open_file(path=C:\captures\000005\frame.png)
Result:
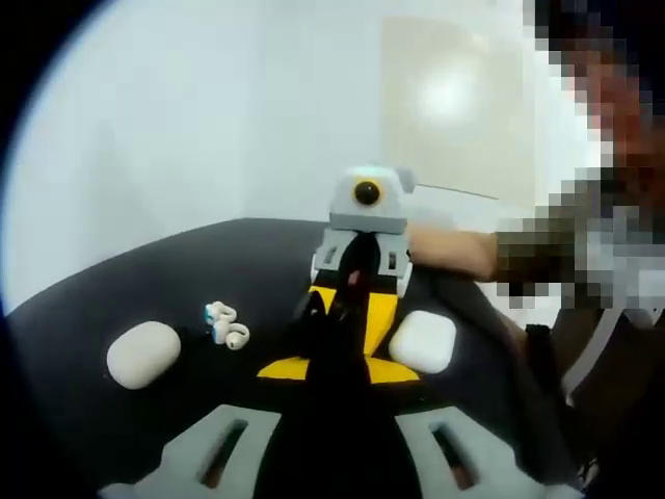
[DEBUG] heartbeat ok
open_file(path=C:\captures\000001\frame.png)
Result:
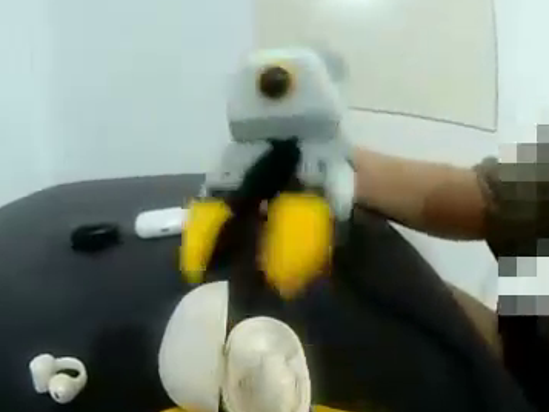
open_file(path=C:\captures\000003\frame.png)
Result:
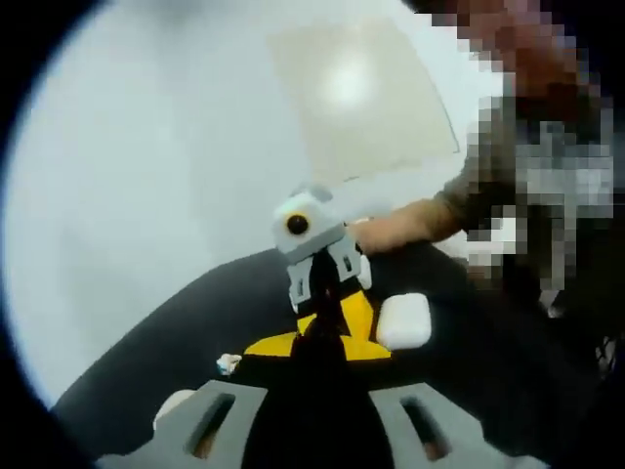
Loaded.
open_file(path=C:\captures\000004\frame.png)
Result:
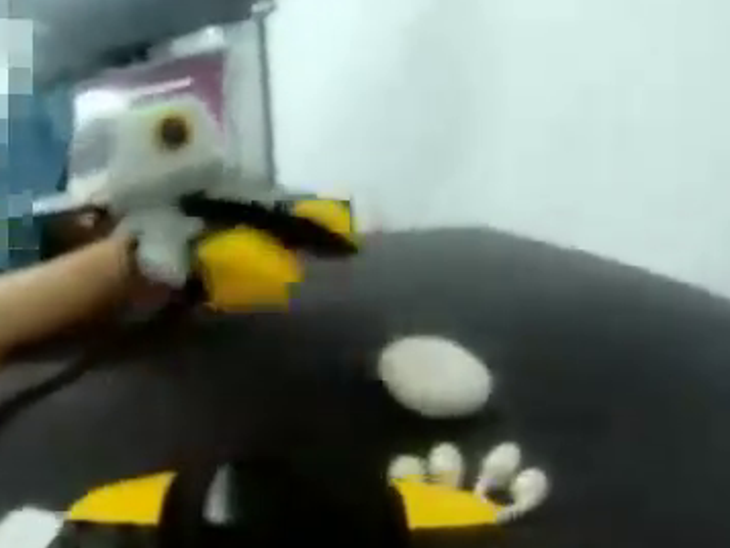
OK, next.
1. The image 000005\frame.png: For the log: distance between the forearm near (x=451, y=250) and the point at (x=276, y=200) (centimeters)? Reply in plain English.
The segment joining the forearm near (x=451, y=250) and the point at (x=276, y=200) has a length of 61.9 centimeters.
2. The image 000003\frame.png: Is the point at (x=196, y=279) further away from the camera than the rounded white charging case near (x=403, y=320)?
Yes
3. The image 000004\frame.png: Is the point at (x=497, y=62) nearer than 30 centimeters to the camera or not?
No
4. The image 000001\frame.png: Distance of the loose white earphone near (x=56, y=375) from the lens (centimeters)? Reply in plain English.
From where the picture was taken, the loose white earphone near (x=56, y=375) is about 10.8 centimeters away.
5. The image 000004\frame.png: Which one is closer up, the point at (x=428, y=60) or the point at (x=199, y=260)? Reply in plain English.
Checking the point at (x=428, y=60) against the point at (x=199, y=260), the one with less depth is the point at (x=199, y=260).
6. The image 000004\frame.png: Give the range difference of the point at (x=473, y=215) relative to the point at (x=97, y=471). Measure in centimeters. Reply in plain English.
The depth gap between the point at (x=97, y=471) and the farther point at (x=473, y=215) is 71.7 centimeters.
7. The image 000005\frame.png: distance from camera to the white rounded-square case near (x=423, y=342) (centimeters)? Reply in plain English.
From the lens, the white rounded-square case near (x=423, y=342) is about 13.1 centimeters away.
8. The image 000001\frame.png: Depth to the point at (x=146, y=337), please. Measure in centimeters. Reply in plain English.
The distance between the lens and the point at (x=146, y=337) is 15.8 centimeters.
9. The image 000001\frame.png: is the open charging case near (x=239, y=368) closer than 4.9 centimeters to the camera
No
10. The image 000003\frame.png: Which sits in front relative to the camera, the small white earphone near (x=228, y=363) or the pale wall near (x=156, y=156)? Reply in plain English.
Looking at the small white earphone near (x=228, y=363) and the pale wall near (x=156, y=156), the camera sits closer to the small white earphone.
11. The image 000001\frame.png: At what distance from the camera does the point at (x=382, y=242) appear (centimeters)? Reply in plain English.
Looking through the camera, the point at (x=382, y=242) is about 31.0 centimeters away.
